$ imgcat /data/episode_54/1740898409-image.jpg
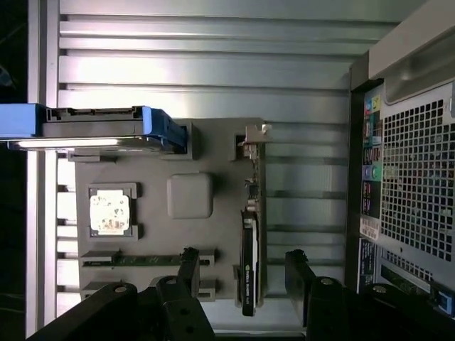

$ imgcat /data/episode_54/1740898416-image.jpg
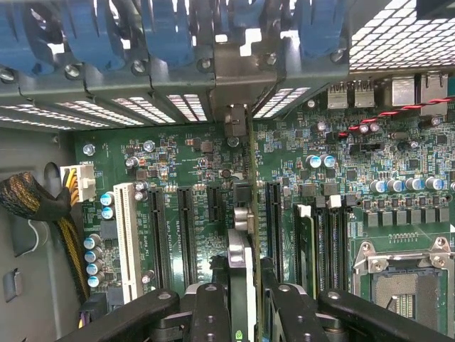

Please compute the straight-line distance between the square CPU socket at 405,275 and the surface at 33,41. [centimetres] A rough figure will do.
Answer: Looks like 25 centimetres.
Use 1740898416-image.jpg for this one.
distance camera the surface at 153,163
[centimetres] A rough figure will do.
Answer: Estimated at 20 centimetres.
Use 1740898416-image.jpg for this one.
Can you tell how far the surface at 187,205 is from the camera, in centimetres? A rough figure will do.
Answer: Depth: 20 centimetres.
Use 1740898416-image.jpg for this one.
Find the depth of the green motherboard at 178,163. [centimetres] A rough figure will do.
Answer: Roughly 20 centimetres from the viewpoint.
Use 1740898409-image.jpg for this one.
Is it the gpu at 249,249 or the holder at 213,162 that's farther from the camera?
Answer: The holder sits farther back.
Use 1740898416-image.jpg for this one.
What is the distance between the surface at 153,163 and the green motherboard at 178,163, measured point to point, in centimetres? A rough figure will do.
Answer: About 2 centimetres, straight-line.
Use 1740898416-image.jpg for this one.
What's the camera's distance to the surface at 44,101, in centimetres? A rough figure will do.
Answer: The surface at 44,101 sits about 10 centimetres away.
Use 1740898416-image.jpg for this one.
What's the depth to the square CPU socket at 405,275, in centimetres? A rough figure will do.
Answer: Depth: 20 centimetres.
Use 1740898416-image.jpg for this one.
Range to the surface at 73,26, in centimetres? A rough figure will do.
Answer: Roughly 7 centimetres from the viewpoint.
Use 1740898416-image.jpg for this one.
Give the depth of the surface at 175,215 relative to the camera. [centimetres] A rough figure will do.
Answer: Maybe 20 centimetres.
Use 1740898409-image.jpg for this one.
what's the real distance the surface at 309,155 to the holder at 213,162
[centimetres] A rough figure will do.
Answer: About 11 centimetres.
